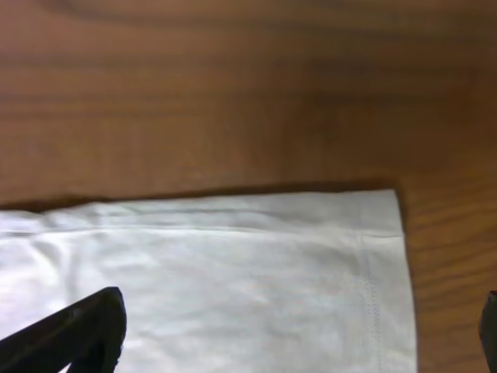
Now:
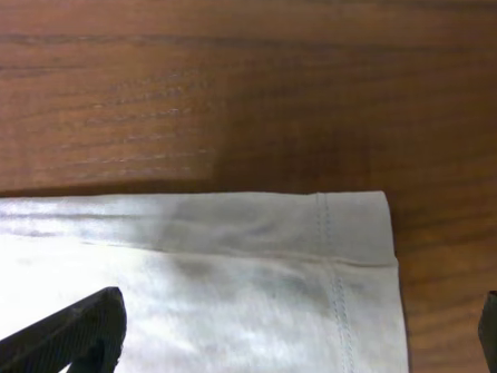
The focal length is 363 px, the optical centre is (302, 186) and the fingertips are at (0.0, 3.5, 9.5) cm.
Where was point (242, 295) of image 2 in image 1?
[300, 262]
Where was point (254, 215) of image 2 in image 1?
[306, 207]
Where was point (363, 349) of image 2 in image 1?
[383, 297]
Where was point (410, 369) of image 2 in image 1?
[416, 312]
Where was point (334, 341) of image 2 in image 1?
[363, 292]
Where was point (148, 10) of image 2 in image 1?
[231, 76]
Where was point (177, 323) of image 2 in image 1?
[255, 283]
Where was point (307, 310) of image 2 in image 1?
[344, 271]
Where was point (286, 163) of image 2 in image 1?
[326, 170]
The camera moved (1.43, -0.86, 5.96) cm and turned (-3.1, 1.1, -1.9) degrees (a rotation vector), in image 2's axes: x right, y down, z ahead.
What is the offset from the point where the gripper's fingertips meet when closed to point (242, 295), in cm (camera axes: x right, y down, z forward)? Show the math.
Same point in image 1: (300, 262)
Lens distortion: small
Corrected for the turn = (300, 262) rotated by (3.1, -1.1, 1.9) degrees = (291, 242)
Shift in y = 242 − 295 = -53 px
Pixels from centre = 242 − 186 = 56 px
Depth = (focal length × move down − pixels from centre × move ahead) / shift = (363 × (-0.86) − 56 × 5.96) / (-53) = (-312.18 − 333.76) / (-53) = -645.94 / (-53) = 12.2 cm
Right of the camera = (x − centre x) × depth / focal length = (242 − 302) × 12.2 / 363 = -2.0 cm
Down from the camera = (y − centre y) × depth / focal length = (295 − 186) × 12.2 / 363 = 3.7 cm
From the fingertips = (right, down, depth) − fingertips = (-2.0, 3.7, 12.2) − (0.0, 3.5, 9.5) = (-2.0, 0.2, 2.7) cm
Between the fingers? no
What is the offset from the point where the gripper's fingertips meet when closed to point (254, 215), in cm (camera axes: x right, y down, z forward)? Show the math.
Same point in image 1: (306, 207)
Lens distortion: small
Corrected for the turn = (306, 207) rotated by (3.1, -1.1, 1.9) degrees = (299, 187)
Shift in x = 299 − 254 = 45 px
Pixels from centre = 299 − 302 = -3 px
Depth = (focal length × move right − pixels from centre × move ahead) / shift = (363 × 1.43 − (-3) × 5.96) / 45 = (519.09 − (-17.88)) / 45 = 536.97 / 45 = 11.9 cm
Right of the camera = (x − centre x) × depth / focal length = (254 − 302) × 11.9 / 363 = -1.6 cm
Down from the camera = (y − centre y) × depth / focal length = (215 − 186) × 11.9 / 363 = 1.0 cm
From the fingertips = (right, down, depth) − fingertips = (-1.6, 1.0, 11.9) − (0.0, 3.5, 9.5) = (-1.6, -2.5, 2.4) cm
Between the fingers? no
